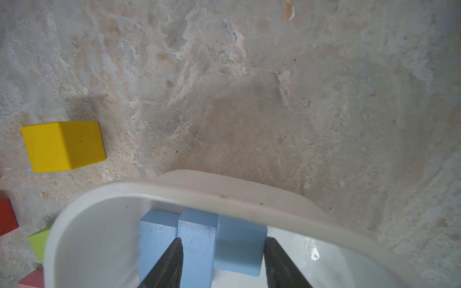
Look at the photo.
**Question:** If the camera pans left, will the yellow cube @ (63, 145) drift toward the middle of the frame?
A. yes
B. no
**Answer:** A

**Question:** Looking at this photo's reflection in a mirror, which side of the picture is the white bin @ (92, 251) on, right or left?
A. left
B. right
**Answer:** B

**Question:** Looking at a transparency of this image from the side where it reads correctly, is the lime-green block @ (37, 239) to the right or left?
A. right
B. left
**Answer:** B

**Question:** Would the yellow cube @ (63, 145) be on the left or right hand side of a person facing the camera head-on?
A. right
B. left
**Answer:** A

